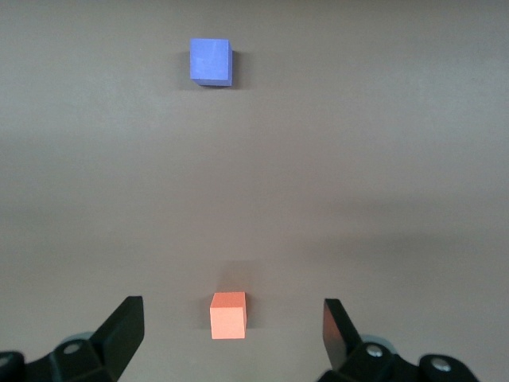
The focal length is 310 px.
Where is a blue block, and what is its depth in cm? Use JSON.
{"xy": [211, 53], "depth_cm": 47.6}
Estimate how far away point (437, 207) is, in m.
0.572
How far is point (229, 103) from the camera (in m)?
0.546
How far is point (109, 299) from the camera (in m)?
0.613
